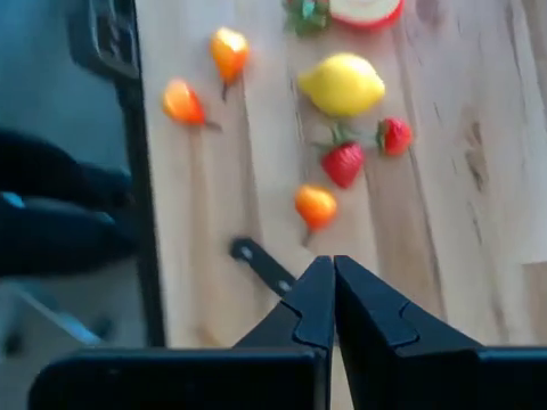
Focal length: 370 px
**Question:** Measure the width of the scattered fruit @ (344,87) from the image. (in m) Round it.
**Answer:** 0.05 m

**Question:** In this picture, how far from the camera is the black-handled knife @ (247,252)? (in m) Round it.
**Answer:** 0.29 m

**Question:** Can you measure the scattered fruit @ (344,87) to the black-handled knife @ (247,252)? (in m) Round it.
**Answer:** 0.14 m

